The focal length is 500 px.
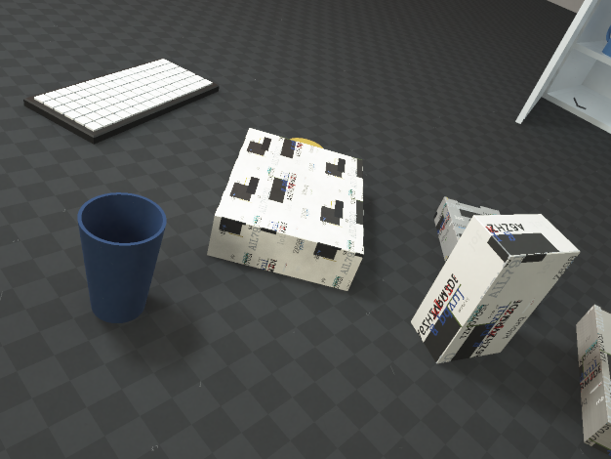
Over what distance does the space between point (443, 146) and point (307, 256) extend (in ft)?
1.819

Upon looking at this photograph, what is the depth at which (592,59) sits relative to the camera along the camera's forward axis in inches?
62.19

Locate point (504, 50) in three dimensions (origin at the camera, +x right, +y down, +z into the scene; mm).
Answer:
(718, -648, 1816)

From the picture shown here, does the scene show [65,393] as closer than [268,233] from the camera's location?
Yes

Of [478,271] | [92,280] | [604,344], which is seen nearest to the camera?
[92,280]

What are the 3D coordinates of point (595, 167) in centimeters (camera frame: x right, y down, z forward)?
(66.5, -14.2, 114.8)

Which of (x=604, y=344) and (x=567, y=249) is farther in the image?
(x=604, y=344)

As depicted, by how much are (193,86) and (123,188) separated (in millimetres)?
315

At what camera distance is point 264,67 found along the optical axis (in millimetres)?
1082

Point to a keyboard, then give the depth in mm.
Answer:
(121, 99), 784 mm

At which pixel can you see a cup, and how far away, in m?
(120, 263), 0.425 m

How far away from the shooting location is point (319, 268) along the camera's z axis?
0.586 meters

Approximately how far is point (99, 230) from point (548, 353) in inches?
20.94

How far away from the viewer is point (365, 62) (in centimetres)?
129.5

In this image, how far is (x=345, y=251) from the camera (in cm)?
56.8

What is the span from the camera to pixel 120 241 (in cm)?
48.8

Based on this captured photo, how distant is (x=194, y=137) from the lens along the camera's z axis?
78.7 cm

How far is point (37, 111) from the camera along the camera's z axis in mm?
719

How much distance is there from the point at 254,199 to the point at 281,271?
3.55 inches

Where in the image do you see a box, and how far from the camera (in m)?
(491,284), 0.476 m
